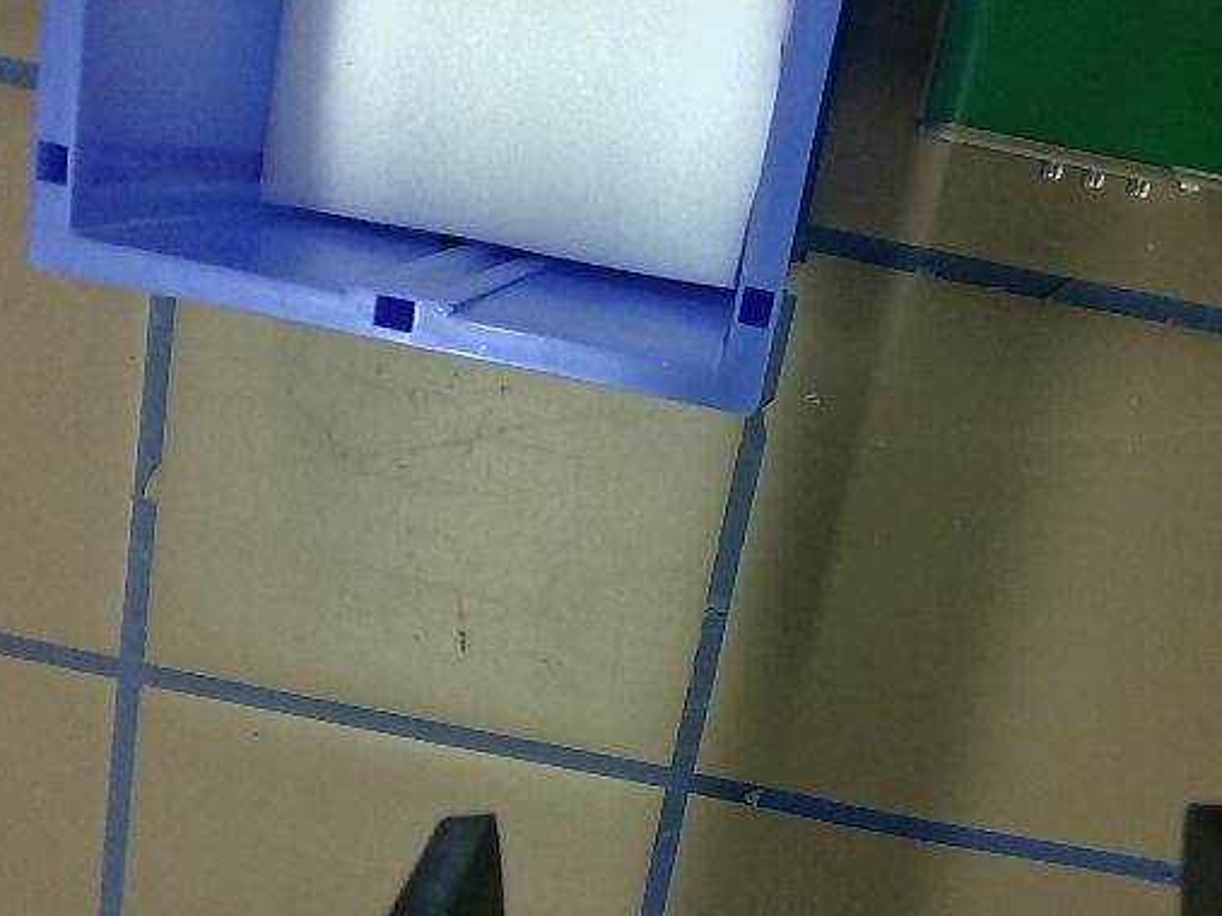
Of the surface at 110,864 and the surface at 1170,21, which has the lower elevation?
the surface at 110,864
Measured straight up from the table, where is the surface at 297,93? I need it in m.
approximately 0.036 m
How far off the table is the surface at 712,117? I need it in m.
approximately 0.034 m
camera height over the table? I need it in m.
approximately 0.436 m
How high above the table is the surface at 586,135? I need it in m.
approximately 0.034 m
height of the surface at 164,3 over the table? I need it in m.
approximately 0.104 m
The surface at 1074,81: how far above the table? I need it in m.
approximately 0.072 m
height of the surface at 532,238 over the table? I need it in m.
approximately 0.035 m
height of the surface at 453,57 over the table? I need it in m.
approximately 0.034 m
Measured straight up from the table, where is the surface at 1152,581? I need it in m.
approximately 0.000 m
